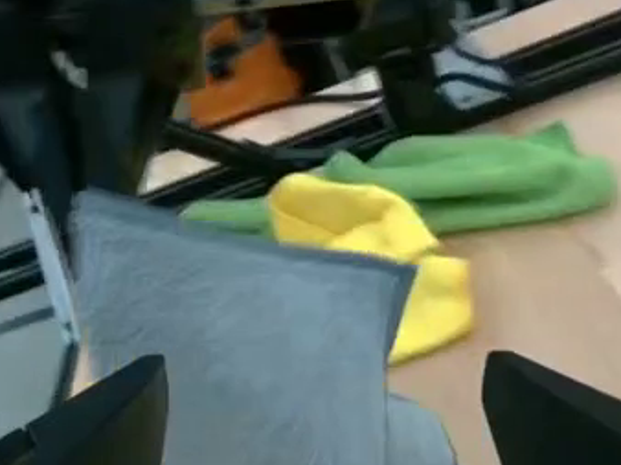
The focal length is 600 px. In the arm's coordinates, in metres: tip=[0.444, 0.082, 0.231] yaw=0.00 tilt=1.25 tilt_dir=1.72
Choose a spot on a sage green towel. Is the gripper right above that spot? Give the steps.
Sage green towel: at (482, 181)
Where the gripper would land: below the image
Error right in the image ~ 0.079 m
Error up in the image ~ 0.316 m
Image right, in the arm's axes = (cos(yaw), sin(yaw)) = (cos(0.00), sin(0.00)) = (1.000, 0.000)
Image up, in the arm's axes = (-sin(yaw), cos(yaw)) = (0.000, 1.000)
Move = error right * image right + error up * image up = 0.079 * (1.000, 0.000) + 0.316 * (0.000, 1.000) = (0.079, 0.316) m
Goal = tip + move = (0.444, 0.082) + (0.079, 0.316) = (0.523, 0.398) m
Length of the move = sqrt(0.079**2 + 0.316**2) = 0.326 m
Lined up (within 0.02 m)? 0.326 >= 0.02, so no
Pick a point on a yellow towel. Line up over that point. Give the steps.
Yellow towel: at (344, 217)
Where the gripper would land: below the image
Error right in the image ~ -0.026 m
Error up in the image ~ 0.306 m
Image right, in the arm's axes = (cos(yaw), sin(yaw)) = (cos(0.00), sin(0.00)) = (1.000, 0.000)
Image up, in the arm's axes = (-sin(yaw), cos(yaw)) = (0.000, 1.000)
Move = error right * image right + error up * image up = -0.026 * (1.000, 0.000) + 0.306 * (0.000, 1.000) = (-0.026, 0.306) m
Goal = tip + move = (0.444, 0.082) + (-0.026, 0.306) = (0.418, 0.388) m
Length of the move = sqrt((-0.026)**2 + 0.306**2) = 0.307 m
Already lined up (within 0.02 m)? 0.307 >= 0.02, so no
